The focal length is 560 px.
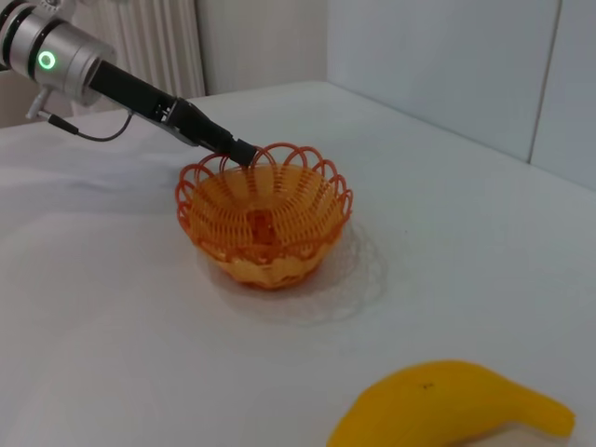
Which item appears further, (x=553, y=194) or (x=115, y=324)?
(x=553, y=194)

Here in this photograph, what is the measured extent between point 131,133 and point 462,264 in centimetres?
43.8

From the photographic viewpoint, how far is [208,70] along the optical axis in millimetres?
1405

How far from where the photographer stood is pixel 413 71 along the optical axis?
0.664m

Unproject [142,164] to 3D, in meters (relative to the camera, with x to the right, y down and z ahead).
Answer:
(-0.164, -0.061, 0.576)

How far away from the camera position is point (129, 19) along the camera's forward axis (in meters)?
1.335

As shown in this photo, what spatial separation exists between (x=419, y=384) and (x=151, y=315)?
17.4cm

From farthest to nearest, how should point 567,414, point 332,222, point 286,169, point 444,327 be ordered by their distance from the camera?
point 286,169 > point 332,222 > point 444,327 > point 567,414

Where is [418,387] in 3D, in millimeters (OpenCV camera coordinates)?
(51, 73, 252)

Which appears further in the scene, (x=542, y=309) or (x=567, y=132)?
(x=567, y=132)

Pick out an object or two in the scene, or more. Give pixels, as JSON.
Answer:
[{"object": "thin cable", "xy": [100, 140]}]

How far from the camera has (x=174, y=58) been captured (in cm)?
142.1

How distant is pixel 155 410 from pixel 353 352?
0.353 ft

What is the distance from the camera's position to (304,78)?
3.117 ft

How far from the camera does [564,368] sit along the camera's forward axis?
297 mm

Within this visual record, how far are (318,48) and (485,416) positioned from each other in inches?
28.63

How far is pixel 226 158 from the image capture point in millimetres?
477

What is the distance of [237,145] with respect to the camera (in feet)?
1.498
